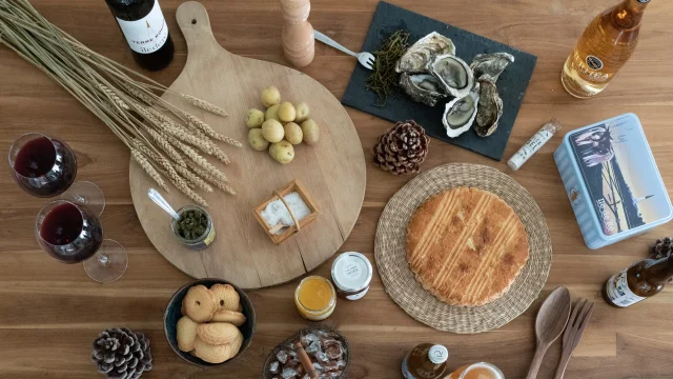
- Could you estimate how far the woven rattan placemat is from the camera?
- 1.57 m
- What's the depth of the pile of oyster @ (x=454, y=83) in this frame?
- 1.64 m
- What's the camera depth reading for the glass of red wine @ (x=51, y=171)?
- 1.46 m
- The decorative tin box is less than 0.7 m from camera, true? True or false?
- False
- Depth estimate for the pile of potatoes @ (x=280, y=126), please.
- 1.59 m
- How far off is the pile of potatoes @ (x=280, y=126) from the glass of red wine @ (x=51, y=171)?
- 0.43 m
